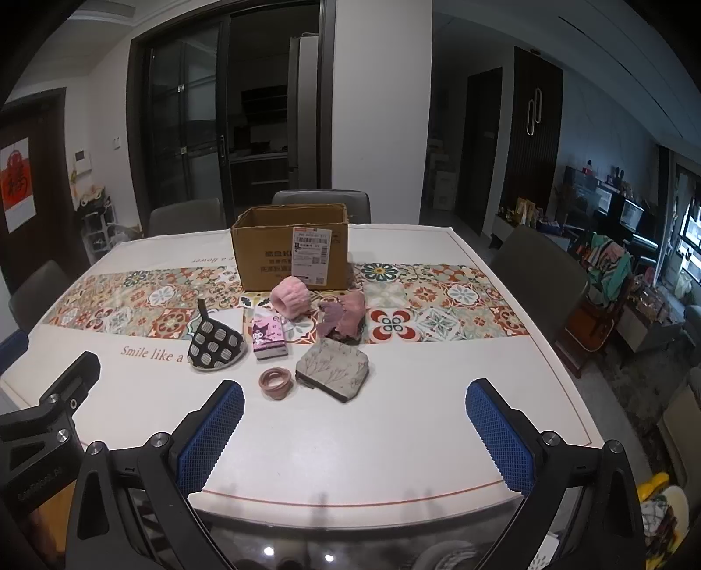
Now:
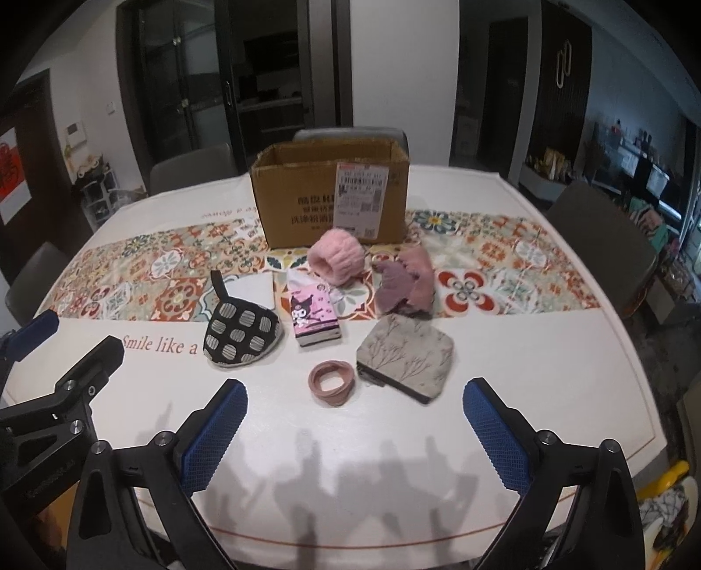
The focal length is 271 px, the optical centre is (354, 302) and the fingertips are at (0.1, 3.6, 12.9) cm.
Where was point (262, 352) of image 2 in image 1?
[230, 361]
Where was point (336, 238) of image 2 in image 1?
[290, 283]
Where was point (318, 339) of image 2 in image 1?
[270, 355]
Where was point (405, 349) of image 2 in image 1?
[332, 362]
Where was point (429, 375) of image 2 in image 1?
[347, 381]
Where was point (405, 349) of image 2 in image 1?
[331, 362]
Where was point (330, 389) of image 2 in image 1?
[272, 386]
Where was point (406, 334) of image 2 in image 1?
[332, 351]
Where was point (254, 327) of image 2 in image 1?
[225, 341]
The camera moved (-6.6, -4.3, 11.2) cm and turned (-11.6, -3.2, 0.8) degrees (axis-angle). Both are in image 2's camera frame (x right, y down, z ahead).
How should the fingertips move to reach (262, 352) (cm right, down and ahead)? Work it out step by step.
Match in image 1: (230, 361)
Lens distortion: too large to triangulate
Depth ≈ 29.7 cm
Right of the camera ≈ -10.7 cm
Down from the camera ≈ 5.8 cm
From the fingertips = (right, down, depth) - fingertips = (-10.7, 5.8, 29.7) - (0.1, 3.6, 12.9) = (-10.8, 2.2, 16.8) cm
Is that point where the fingertips would close? no
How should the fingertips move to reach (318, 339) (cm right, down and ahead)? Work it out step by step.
Match in image 1: (270, 355)
Lens distortion: too large to triangulate
Depth ≈ 31.2 cm
Right of the camera ≈ -4.2 cm
Down from the camera ≈ 4.4 cm
From the fingertips = (right, down, depth) - fingertips = (-4.2, 4.4, 31.2) - (0.1, 3.6, 12.9) = (-4.3, 0.8, 18.3) cm
Is that point where the fingertips would close? no
